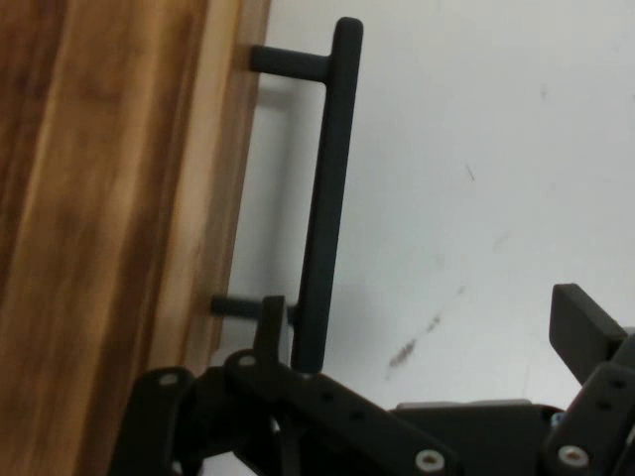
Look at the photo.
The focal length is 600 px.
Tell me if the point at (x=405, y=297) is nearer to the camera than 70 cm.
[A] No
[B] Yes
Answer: [B] Yes
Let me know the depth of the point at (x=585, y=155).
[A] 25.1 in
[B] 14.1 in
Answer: [B] 14.1 in
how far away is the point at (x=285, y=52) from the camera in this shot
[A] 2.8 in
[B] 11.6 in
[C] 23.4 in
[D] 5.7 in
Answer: [B] 11.6 in
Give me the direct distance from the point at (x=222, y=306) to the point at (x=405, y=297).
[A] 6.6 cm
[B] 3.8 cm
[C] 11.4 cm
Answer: [C] 11.4 cm
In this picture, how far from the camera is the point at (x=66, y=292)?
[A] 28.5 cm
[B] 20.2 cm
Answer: [B] 20.2 cm
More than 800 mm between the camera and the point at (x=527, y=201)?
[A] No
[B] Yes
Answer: [A] No
